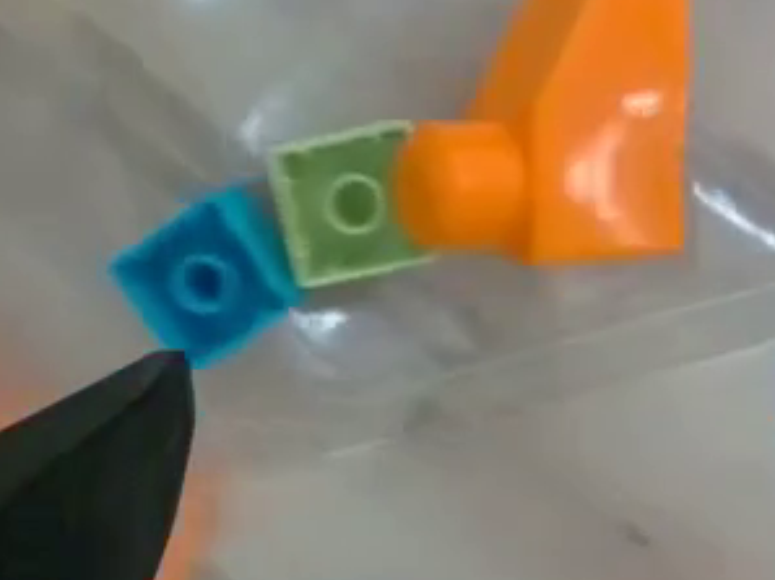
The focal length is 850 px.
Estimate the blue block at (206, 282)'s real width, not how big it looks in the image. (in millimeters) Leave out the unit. 38
